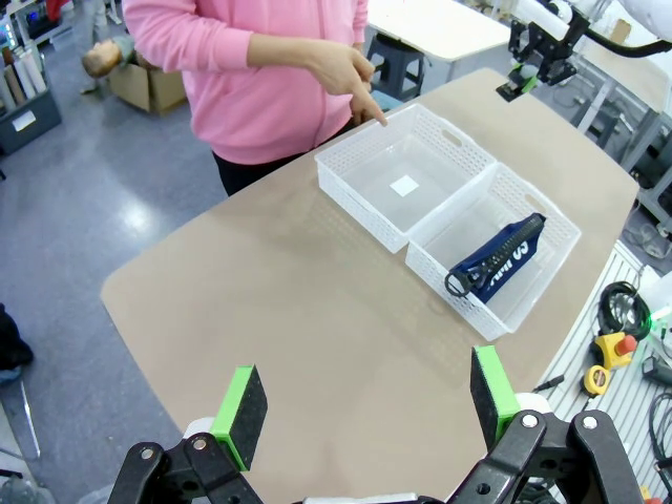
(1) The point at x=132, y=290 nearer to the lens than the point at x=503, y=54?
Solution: yes
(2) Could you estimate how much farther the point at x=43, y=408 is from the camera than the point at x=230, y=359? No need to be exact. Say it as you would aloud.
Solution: sixty-five centimetres
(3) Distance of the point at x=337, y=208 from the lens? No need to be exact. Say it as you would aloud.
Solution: sixty-eight centimetres
